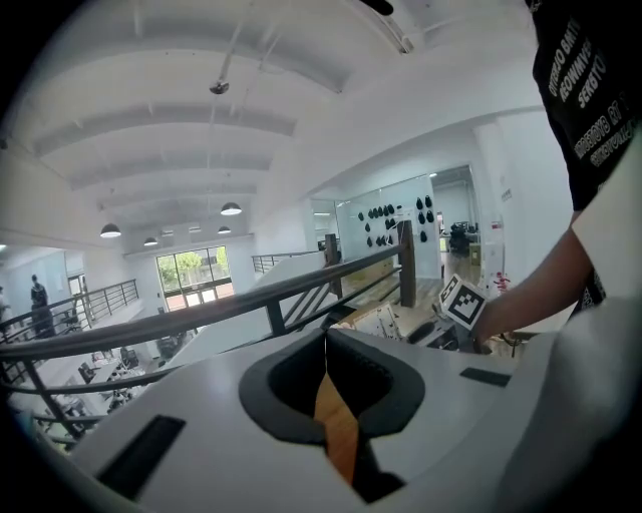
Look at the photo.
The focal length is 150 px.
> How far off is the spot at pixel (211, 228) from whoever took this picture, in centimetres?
502.7 cm.
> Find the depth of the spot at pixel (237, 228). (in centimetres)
573.8 cm, roughly.
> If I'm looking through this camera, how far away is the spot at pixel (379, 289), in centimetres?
I'd say 318.7 cm.
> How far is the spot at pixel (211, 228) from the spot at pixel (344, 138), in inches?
219.6 in or so.
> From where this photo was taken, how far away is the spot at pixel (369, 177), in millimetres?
Depth: 3107 mm.
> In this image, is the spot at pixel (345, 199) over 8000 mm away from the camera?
no
